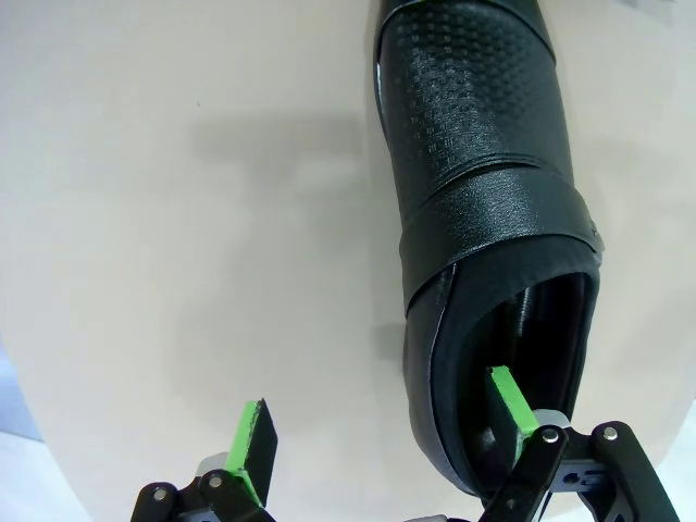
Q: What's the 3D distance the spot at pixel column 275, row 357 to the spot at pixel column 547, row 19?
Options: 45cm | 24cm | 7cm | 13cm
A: 24cm
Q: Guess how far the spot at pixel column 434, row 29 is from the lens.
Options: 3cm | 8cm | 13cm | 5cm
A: 13cm
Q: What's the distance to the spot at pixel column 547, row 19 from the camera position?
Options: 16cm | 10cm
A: 16cm
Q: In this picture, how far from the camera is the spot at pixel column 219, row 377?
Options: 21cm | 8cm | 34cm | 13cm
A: 21cm
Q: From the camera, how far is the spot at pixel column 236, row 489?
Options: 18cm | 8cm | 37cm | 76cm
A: 8cm
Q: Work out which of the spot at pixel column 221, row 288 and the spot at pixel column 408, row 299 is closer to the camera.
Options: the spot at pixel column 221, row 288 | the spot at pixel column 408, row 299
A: the spot at pixel column 408, row 299
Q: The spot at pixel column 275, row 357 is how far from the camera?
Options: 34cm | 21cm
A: 21cm
